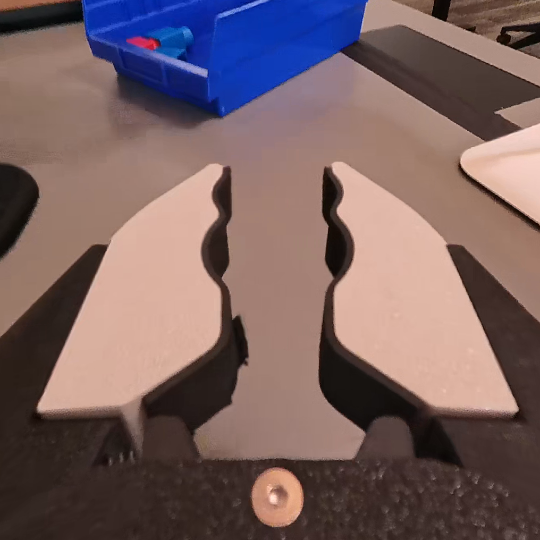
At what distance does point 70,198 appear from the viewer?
0.34m

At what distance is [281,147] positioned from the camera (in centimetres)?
37.7

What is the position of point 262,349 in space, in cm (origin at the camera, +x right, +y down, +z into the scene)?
(-0.4, 4.1, 24.8)

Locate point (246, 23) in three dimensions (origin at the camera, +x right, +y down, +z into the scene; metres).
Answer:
(-0.021, -0.227, 0.359)

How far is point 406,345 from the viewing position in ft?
0.24

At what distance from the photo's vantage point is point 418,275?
87 millimetres

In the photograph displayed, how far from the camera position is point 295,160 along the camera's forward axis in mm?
363

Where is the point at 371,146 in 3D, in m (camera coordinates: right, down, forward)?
(0.092, -0.114, 0.371)

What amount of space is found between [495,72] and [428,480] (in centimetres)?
53.9

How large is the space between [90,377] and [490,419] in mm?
60

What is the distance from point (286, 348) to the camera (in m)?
0.25

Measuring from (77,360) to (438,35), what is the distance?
2.110 ft

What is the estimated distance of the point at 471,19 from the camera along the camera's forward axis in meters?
2.50

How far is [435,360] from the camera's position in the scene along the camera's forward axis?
72 millimetres

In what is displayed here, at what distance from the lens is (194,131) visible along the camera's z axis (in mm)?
401
